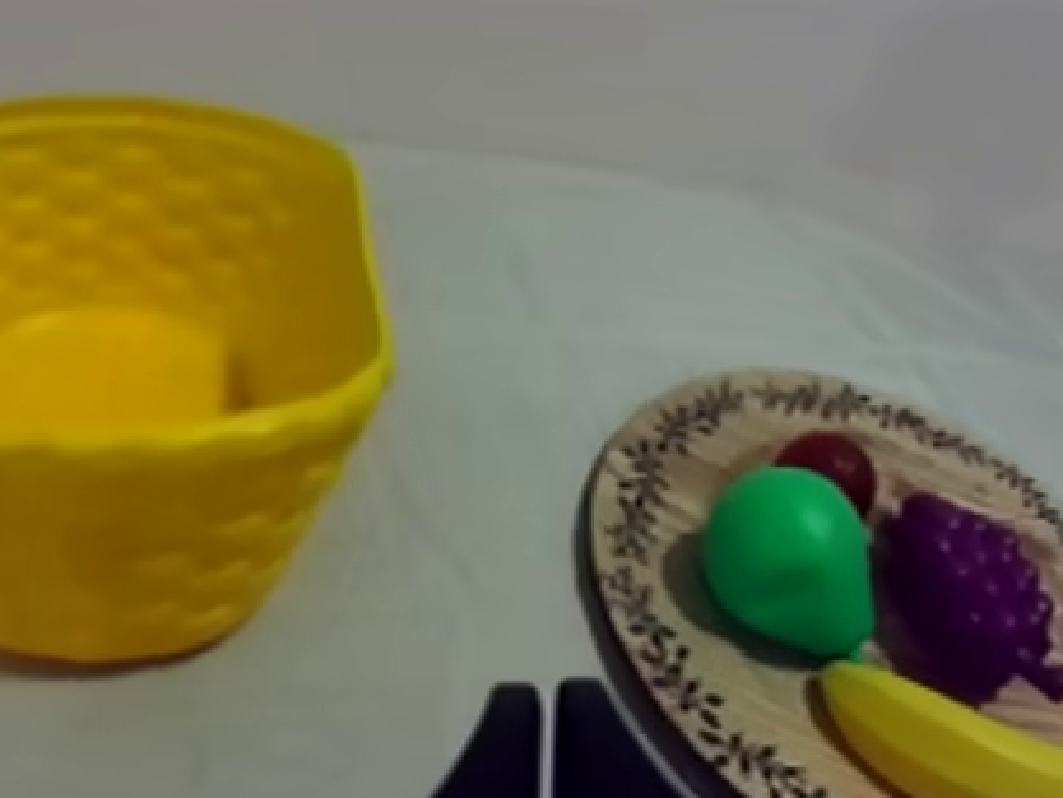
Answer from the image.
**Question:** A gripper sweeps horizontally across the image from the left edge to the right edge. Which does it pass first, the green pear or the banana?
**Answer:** the green pear

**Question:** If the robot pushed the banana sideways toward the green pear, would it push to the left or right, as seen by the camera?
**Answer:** left

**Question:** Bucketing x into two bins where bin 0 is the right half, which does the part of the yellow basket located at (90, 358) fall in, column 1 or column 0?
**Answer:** column 1

